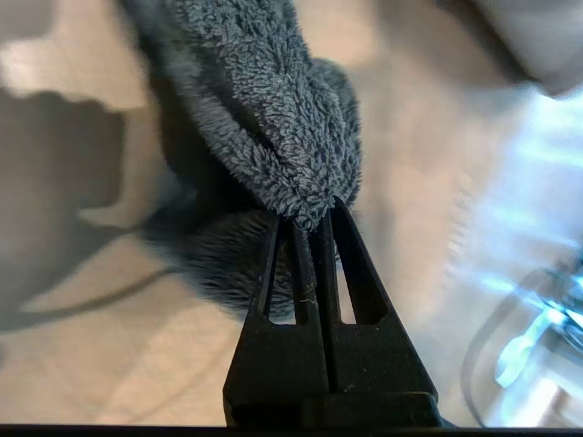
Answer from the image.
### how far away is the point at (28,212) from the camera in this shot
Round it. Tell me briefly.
17 centimeters.

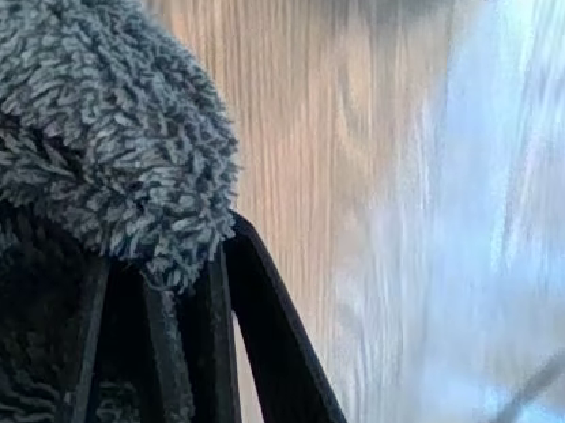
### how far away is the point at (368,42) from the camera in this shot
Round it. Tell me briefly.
48 centimeters.

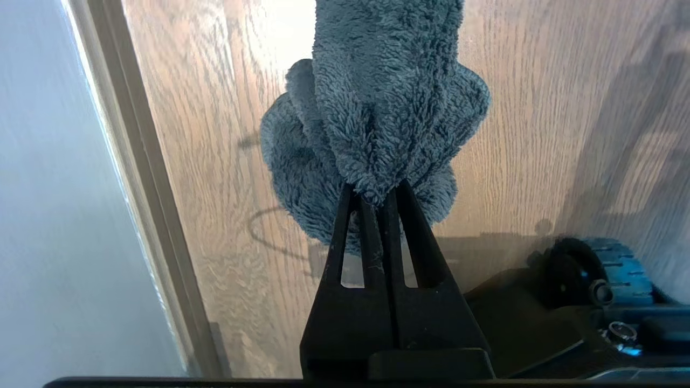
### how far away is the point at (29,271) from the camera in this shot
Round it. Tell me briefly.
33 centimeters.

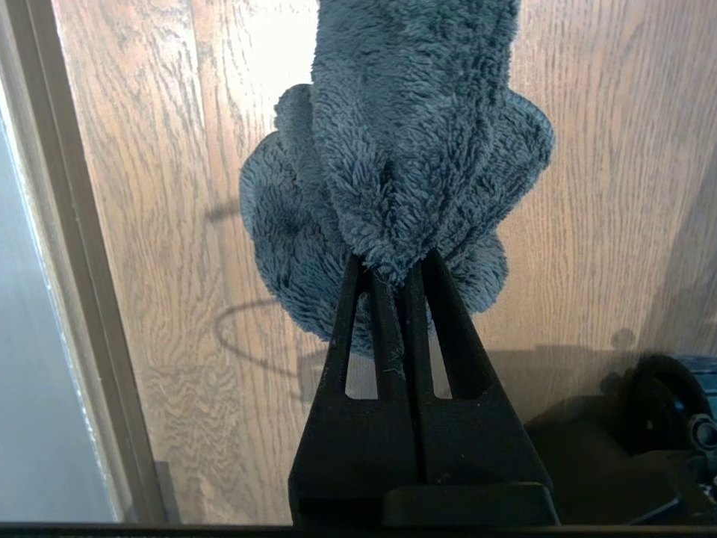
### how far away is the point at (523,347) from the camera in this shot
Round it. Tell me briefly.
58 centimeters.

